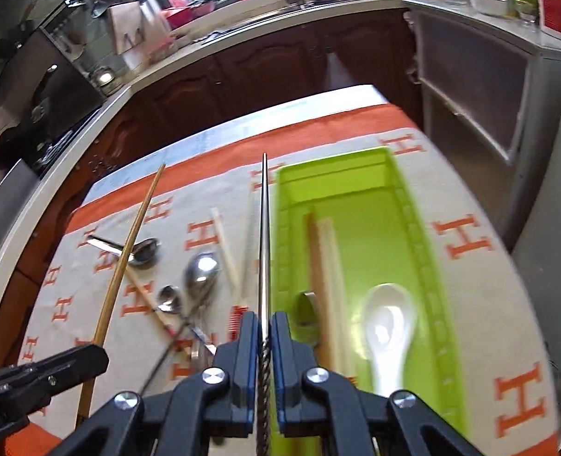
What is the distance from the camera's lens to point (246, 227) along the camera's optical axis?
310mm

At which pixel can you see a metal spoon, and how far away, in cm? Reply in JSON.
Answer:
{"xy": [305, 313], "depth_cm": 20.6}

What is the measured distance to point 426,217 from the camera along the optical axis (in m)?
0.245

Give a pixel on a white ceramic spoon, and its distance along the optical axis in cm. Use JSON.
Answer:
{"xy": [387, 329], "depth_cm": 18.4}

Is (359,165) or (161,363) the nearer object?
(161,363)

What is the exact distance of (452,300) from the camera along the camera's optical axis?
18.8cm

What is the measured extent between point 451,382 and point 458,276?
0.325 ft

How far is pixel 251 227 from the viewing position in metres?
0.307

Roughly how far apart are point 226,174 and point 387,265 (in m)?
0.256

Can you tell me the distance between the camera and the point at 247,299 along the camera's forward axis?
249mm

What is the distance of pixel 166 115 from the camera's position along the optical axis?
1.009 meters

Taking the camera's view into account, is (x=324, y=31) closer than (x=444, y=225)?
No

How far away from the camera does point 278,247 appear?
226 mm

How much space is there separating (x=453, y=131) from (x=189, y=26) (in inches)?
52.56

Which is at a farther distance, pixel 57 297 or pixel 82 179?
pixel 82 179

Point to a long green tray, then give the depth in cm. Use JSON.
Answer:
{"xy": [414, 223], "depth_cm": 20.7}

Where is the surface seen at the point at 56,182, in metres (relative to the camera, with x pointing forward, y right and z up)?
(0.516, -0.531, 0.121)

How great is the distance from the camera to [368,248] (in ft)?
0.798

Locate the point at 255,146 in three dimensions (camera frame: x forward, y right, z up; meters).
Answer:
(0.418, -0.037, 0.125)

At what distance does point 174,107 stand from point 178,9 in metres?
0.713
